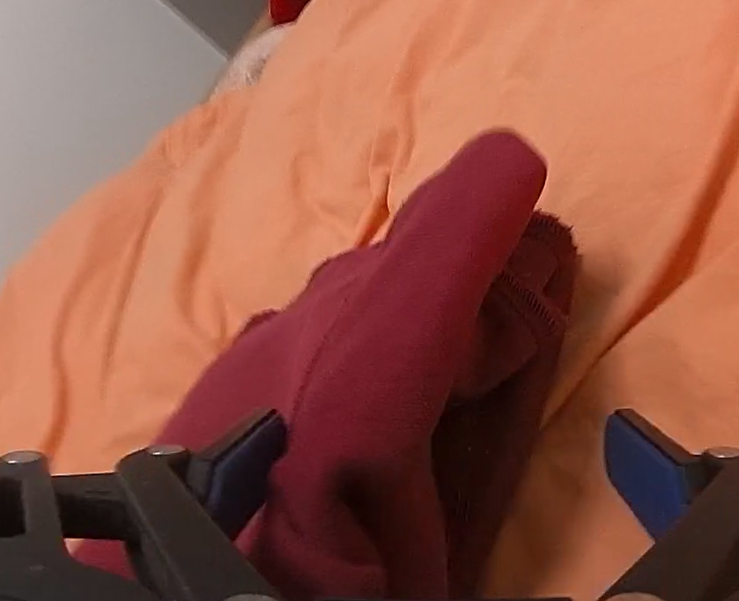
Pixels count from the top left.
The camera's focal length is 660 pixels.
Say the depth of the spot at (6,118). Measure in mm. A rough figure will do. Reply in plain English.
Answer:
That's 1483 millimetres.
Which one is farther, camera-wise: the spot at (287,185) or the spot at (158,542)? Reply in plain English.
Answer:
The spot at (287,185) is the farther one.
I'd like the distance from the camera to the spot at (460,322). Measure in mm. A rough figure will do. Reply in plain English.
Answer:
Depth: 124 millimetres.
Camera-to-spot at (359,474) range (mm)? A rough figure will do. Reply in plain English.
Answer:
The spot at (359,474) sits about 114 millimetres away.
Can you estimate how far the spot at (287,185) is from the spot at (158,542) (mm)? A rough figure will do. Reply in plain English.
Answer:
The distance is about 412 millimetres.
